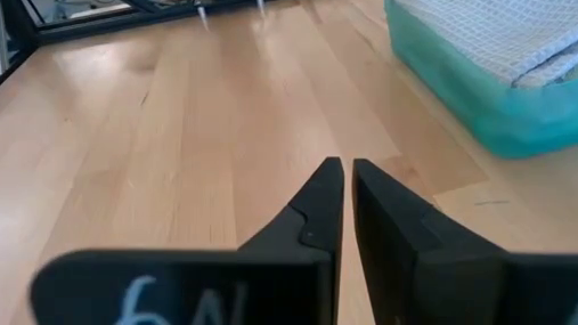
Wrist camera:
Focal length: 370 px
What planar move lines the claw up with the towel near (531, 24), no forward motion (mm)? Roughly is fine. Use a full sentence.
Pointing the fingers straight at the towel near (531, 24) calls for a shift of 167 mm right and 24 mm up.
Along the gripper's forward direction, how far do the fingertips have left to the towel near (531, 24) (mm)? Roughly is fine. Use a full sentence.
The remaining forward travel before the fingers are even with the towel near (531, 24) is 205 mm.
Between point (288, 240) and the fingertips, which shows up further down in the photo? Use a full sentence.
Point (288, 240) is further down in the photo.
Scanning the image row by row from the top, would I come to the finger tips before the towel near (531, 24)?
No.
